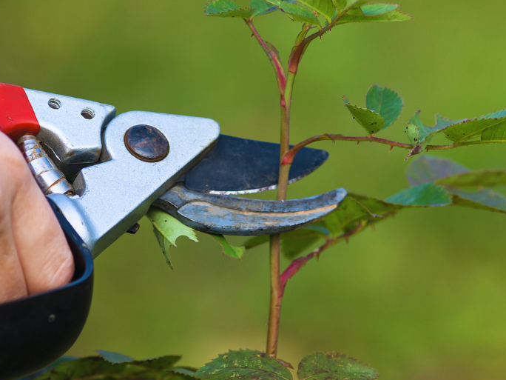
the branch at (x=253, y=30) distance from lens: 30 centimeters.
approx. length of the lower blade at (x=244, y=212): 7 centimeters.
